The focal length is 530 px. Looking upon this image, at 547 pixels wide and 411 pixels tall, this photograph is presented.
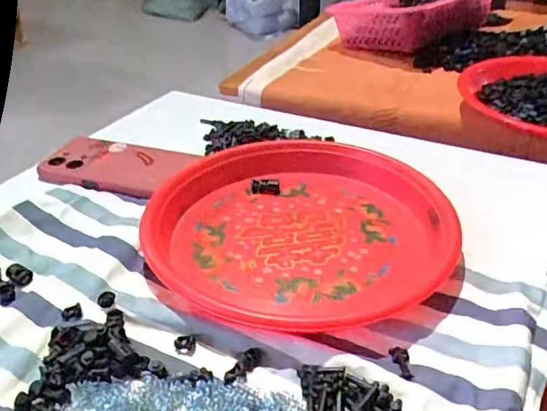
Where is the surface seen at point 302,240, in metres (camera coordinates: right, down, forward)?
(0.025, 0.030, 0.454)

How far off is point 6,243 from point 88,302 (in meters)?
0.114

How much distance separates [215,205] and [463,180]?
0.320 meters

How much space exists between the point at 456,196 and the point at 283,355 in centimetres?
40.6

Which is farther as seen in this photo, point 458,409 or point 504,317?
point 504,317

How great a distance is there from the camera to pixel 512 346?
34.5cm

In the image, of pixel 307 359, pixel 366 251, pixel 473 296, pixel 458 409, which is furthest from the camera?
pixel 366 251

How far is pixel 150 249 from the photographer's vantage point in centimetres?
40.6

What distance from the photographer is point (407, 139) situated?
639 mm

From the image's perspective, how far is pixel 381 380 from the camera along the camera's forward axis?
329 mm

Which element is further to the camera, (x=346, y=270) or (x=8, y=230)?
(x=8, y=230)

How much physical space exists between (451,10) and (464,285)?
694 mm

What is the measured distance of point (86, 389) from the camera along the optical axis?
1.075ft

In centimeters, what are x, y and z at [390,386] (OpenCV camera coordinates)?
(7.2, 11.1, 32.7)

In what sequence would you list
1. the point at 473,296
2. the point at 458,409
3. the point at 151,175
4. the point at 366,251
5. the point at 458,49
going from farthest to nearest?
the point at 458,49, the point at 151,175, the point at 366,251, the point at 473,296, the point at 458,409

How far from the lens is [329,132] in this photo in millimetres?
690

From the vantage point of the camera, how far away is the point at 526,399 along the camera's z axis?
0.322 m

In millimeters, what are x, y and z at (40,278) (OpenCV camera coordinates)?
(-184, 58, 419)

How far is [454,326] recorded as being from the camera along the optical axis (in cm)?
37.2

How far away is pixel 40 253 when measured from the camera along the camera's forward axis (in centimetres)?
44.6

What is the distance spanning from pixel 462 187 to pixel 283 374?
408 mm

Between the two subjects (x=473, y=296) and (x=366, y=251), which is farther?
(x=366, y=251)

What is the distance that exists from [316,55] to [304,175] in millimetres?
495
